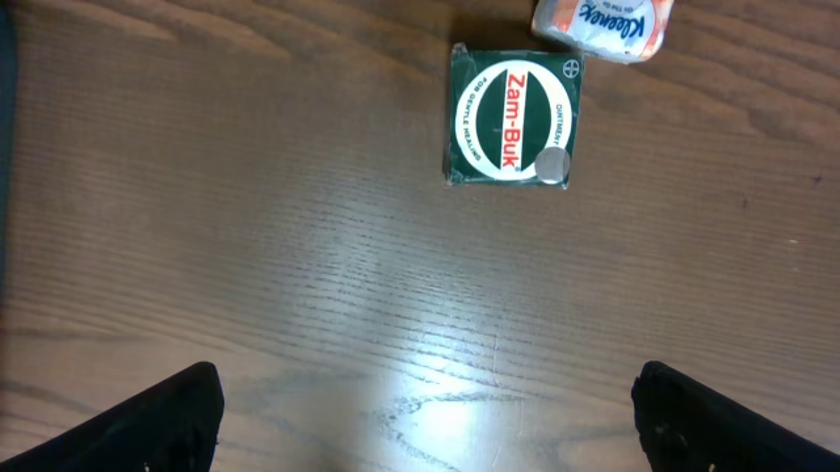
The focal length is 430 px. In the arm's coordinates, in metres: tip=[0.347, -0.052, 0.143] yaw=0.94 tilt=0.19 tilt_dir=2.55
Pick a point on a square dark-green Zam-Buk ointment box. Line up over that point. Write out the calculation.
Square dark-green Zam-Buk ointment box: at (515, 105)
Going straight down, the gripper lands at: (424, 227)
Offset right in the image ~ 0.042 m
Offset up in the image ~ 0.066 m
Image right, in the arm's axes = (cos(yaw), sin(yaw)) = (cos(0.94), sin(0.94)) = (0.590, 0.808)
Image up, in the arm's axes = (-sin(yaw), cos(yaw)) = (-0.808, 0.590)
Move = offset right * image right + offset up * image up = 0.042 * (0.590, 0.808) + 0.066 * (-0.808, 0.590) = (-0.029, 0.073) m
New position = tip + move = (0.347, -0.052) + (-0.029, 0.073) = (0.318, 0.021) m
Distance to move = sqrt((-0.029)**2 + 0.073**2) = 0.079 m
Lined up to begin with (within 0.02 m)? 0.079 >= 0.02, so no
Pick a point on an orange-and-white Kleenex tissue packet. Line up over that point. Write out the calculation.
Orange-and-white Kleenex tissue packet: at (613, 28)
Going straight down, the gripper lands at: (424, 227)
Offset right in the image ~ 0.083 m
Offset up in the image ~ 0.099 m
Image right, in the arm's axes = (cos(yaw), sin(yaw)) = (cos(0.94), sin(0.94)) = (0.590, 0.808)
Image up, in the arm's axes = (-sin(yaw), cos(yaw)) = (-0.808, 0.590)
Move = offset right * image right + offset up * image up = 0.083 * (0.590, 0.808) + 0.099 * (-0.808, 0.590) = (-0.031, 0.125) m
New position = tip + move = (0.347, -0.052) + (-0.031, 0.125) = (0.316, 0.073) m
Distance to move = sqrt((-0.031)**2 + 0.125**2) = 0.129 m
Lined up to begin with (within 0.02 m)? 0.129 >= 0.02, so no
